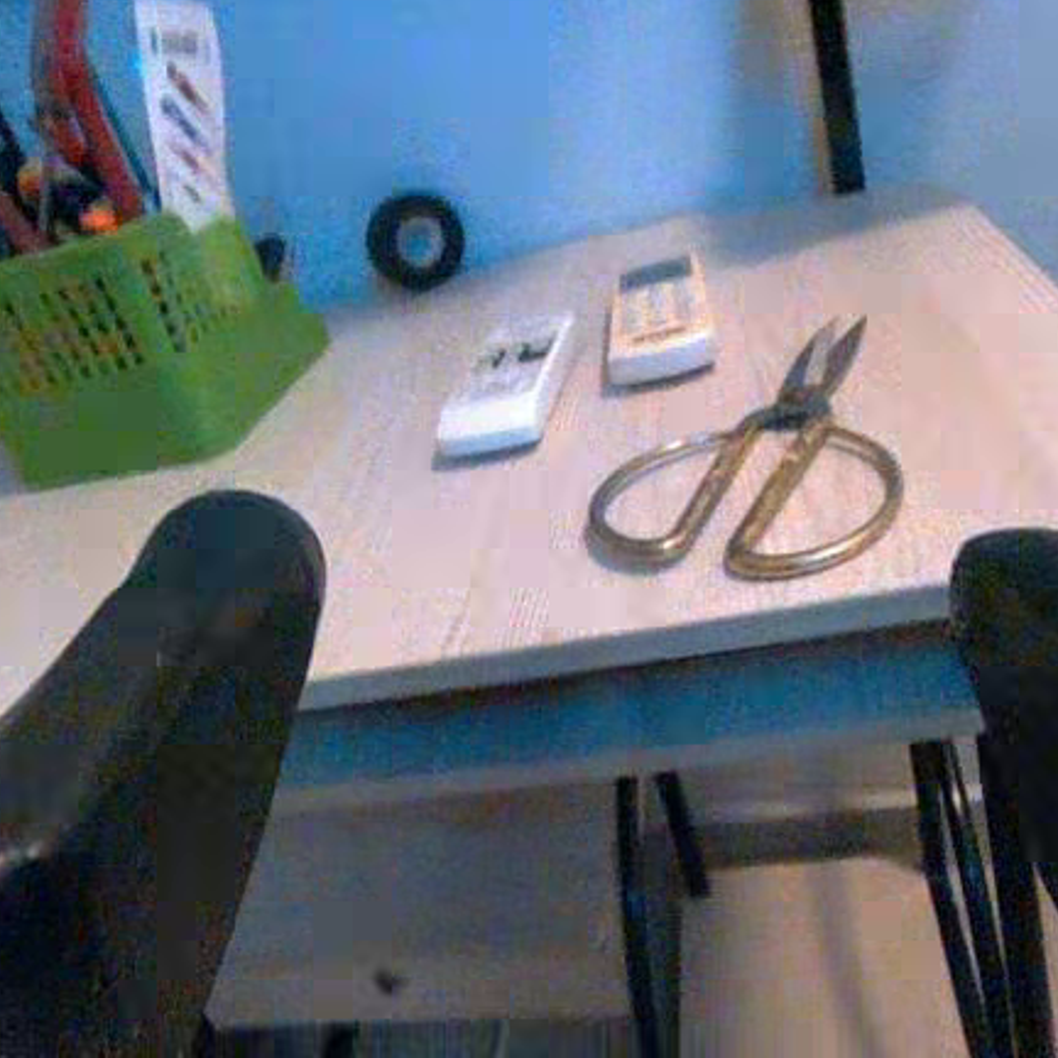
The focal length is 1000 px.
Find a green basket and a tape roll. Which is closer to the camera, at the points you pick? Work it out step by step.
Green basket: pixel (111, 351), depth ~ 48.5 cm
Tape roll: pixel (415, 238), depth ~ 68.5 cm
Depths: 48.5 < 68.5
Answer: green basket
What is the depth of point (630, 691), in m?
0.326
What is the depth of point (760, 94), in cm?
63.3
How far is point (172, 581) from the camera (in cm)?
7.9
